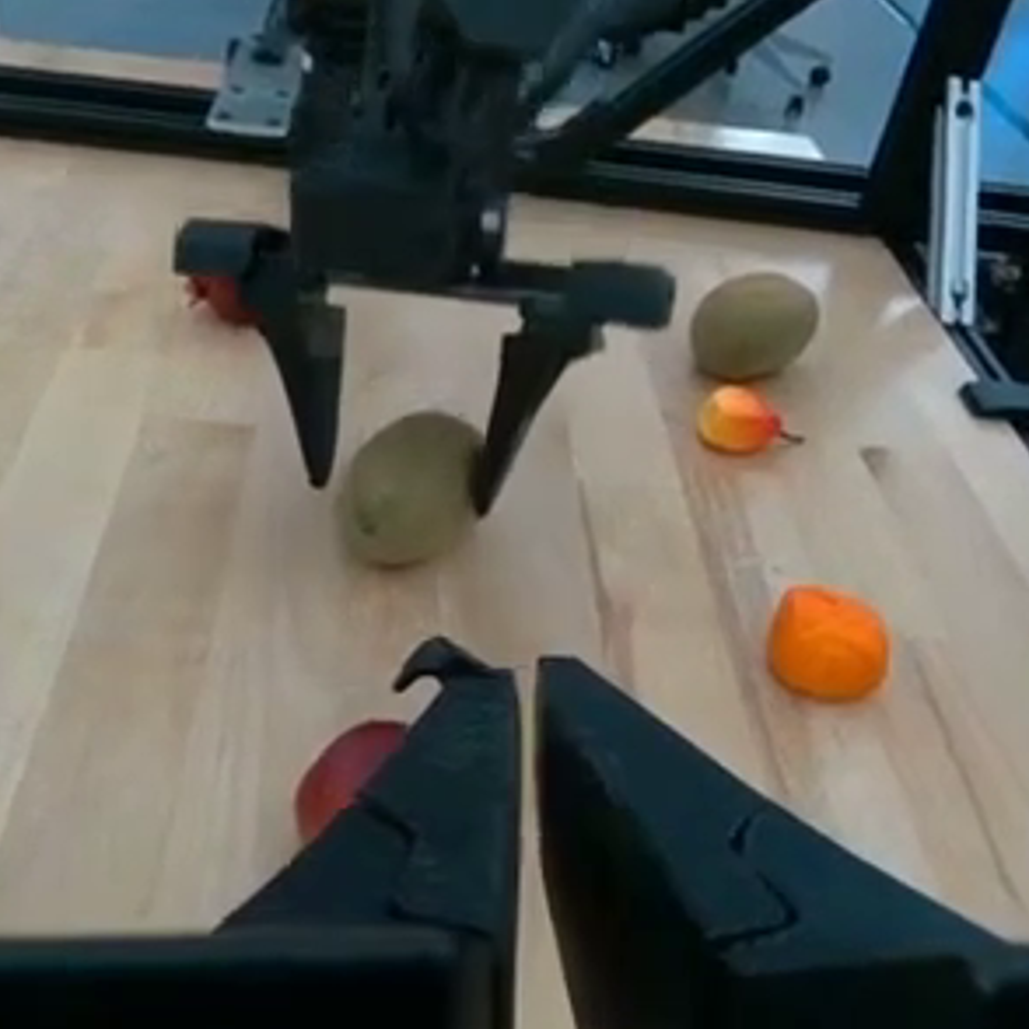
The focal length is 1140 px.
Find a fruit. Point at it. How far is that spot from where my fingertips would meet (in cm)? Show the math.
Where the fingertips would meet: pixel (516, 696), depth ≈ 11.0 cm
Fruit: pixel (757, 316), depth ≈ 55.4 cm
Forward = object depth − fingertip depth = 55.4 − 11.0 = 44.4 cm
Right of the fingertips ≈ 16.0 cm
Down from the fingertips ≈ -10.8 cm
Straight-line distance = √(forward² + right² + down²) = √(44.4² + 16.0² + (-10.8)²) = 48.4 cm
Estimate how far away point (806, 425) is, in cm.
54.6
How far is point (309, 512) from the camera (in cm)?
45.4
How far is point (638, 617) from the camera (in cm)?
42.7
